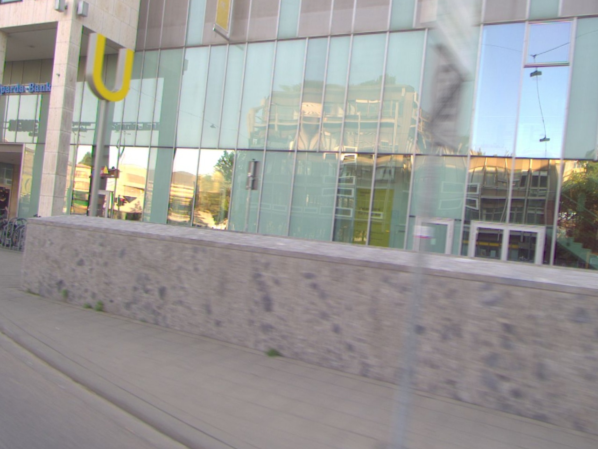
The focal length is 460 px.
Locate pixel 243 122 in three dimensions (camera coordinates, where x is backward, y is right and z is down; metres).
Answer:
(-20.52, -2.32, -4.25)

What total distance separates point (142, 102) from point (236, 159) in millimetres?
6352

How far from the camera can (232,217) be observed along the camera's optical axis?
2043cm

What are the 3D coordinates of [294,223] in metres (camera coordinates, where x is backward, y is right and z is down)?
(-18.97, -0.16, -0.03)

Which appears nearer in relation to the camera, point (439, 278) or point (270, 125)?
point (439, 278)

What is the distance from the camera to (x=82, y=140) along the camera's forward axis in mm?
25306

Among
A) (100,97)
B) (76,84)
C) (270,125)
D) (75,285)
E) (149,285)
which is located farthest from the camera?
(76,84)

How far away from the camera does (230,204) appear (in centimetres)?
2057

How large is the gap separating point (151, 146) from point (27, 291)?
16.5m

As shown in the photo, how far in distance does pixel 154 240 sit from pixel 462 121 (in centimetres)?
444

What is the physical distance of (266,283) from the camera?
5.44m

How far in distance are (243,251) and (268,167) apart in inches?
566

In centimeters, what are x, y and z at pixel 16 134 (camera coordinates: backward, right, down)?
(-2797, -1563, -479)

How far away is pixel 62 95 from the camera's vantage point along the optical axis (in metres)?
21.0

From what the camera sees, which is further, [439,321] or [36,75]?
[36,75]

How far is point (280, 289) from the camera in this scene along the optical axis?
535cm

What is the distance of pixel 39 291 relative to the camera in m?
7.28

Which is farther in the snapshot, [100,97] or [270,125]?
[270,125]

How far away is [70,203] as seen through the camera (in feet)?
83.3

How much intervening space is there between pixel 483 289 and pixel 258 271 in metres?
2.57

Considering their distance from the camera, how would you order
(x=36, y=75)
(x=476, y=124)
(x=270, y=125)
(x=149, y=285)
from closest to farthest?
(x=476, y=124), (x=149, y=285), (x=270, y=125), (x=36, y=75)

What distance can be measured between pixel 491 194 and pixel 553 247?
134ft

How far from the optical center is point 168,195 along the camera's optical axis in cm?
2223
